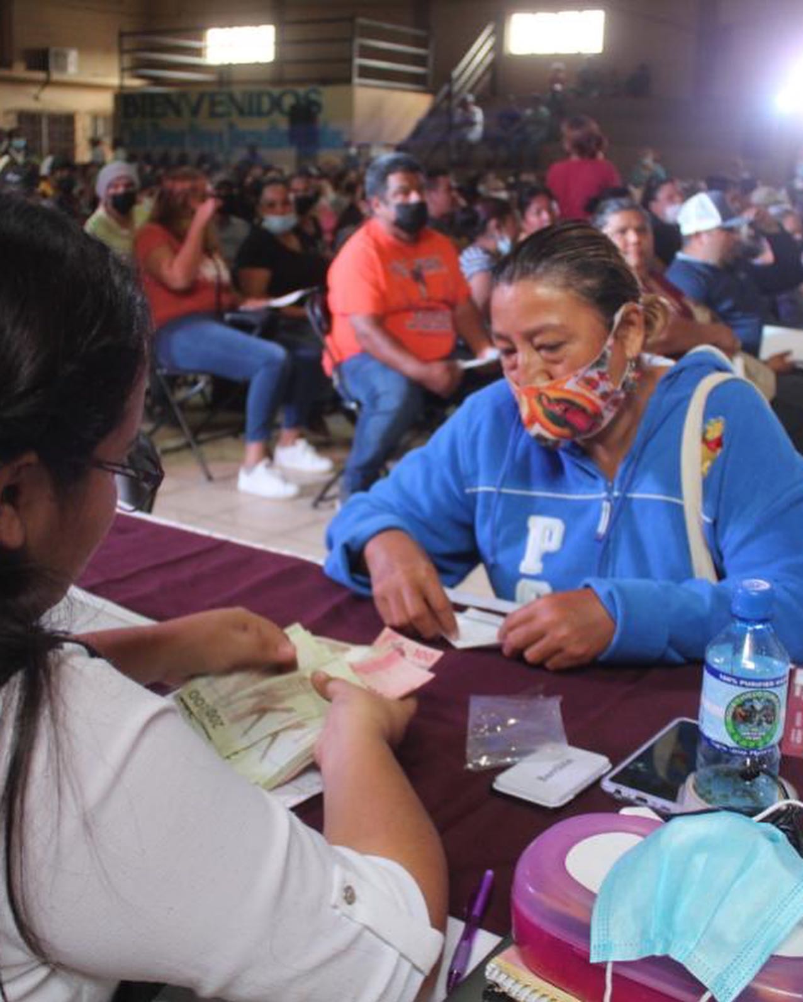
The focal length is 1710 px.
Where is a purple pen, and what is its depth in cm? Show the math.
Location: (469, 930)
Edges: (450, 991), (489, 870)
Apparent span = sqrt((489 - 450)^2 + (991 - 870)^2) = 127 px
Real span ≈ 8.6 cm
Depth = focal length * real span / apparent span = 1710 * 8.6 / 127 = 115.8 cm
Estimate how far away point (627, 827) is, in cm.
111.9
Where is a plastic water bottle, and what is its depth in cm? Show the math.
Location: (742, 707)
Edges: (734, 809), (754, 580)
Apparent span = sqrt((754 - 734)^2 + (809 - 580)^2) = 230 px
Real span ≈ 16.9 cm
Depth = focal length * real span / apparent span = 1710 * 16.9 / 230 = 125.6 cm
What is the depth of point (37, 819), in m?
0.956
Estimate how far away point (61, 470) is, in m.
0.997
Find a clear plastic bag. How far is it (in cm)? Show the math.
Location: (511, 727)
Edges: (466, 744), (560, 709)
Apparent span = sqrt((560 - 466)^2 + (744 - 709)^2) = 100 px
Real span ≈ 8.2 cm
Depth = focal length * real span / apparent span = 1710 * 8.2 / 100 = 140.2 cm
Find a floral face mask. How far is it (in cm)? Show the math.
Location: (576, 398)
Edges: (528, 431), (634, 360)
Apparent span = sqrt((634 - 528)^2 + (431 - 360)^2) = 128 px
Real span ≈ 12.5 cm
Depth = focal length * real span / apparent span = 1710 * 12.5 / 128 = 167.0 cm
